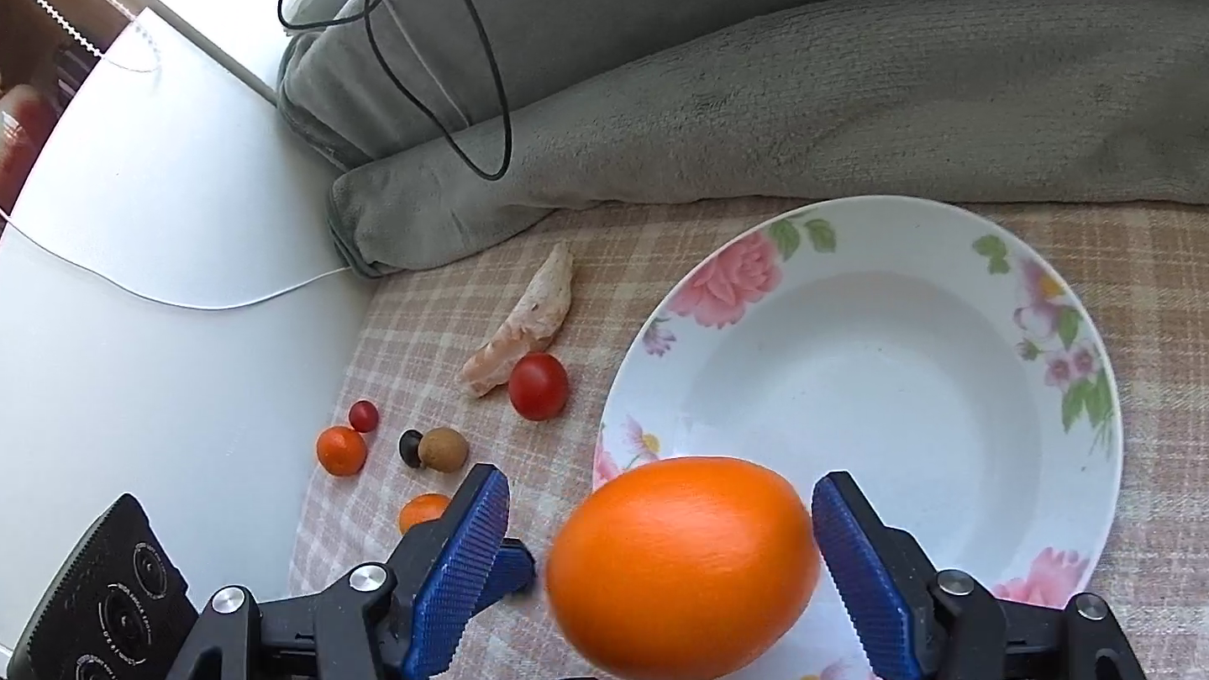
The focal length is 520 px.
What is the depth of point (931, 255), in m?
0.16
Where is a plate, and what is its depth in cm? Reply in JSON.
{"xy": [896, 344], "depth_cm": 17.6}
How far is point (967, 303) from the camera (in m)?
0.15
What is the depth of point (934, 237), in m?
0.16
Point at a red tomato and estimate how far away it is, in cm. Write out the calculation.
Location: (536, 385)
Edge pixels: (538, 352), (538, 420)
Size in the image = 420 − 352 = 68 px
Physical size ≈ 3.4 cm
Distance from the camera = focal length × physical size ÷ size in the image = 520 × 3.4 ÷ 68 = 26.0 cm
